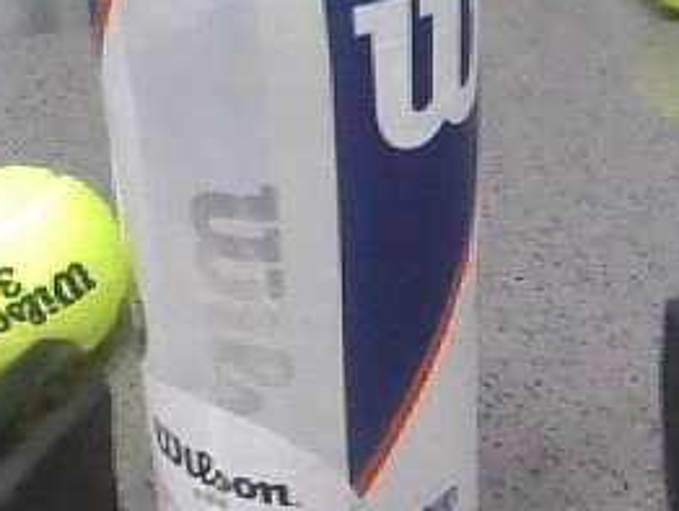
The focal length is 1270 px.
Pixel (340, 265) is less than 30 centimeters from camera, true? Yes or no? yes
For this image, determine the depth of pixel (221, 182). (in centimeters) Somewhere near 22.5 centimeters.
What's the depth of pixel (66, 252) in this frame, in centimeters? It's about 40.1 centimeters away.
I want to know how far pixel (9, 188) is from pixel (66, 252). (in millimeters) Just about 29 millimeters.
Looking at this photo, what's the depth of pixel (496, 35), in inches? Maybe 25.5 inches.
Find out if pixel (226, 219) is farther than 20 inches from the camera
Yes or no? no
